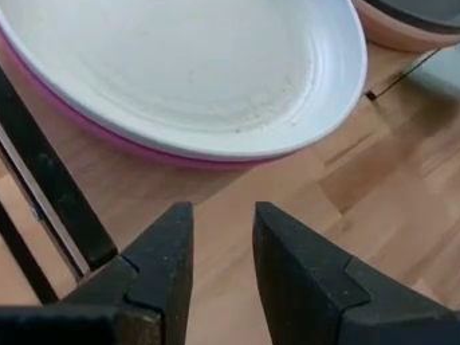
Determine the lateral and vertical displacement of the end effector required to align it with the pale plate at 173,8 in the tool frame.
left 1.9 cm, up 4.5 cm
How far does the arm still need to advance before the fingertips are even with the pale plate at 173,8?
15.4 cm
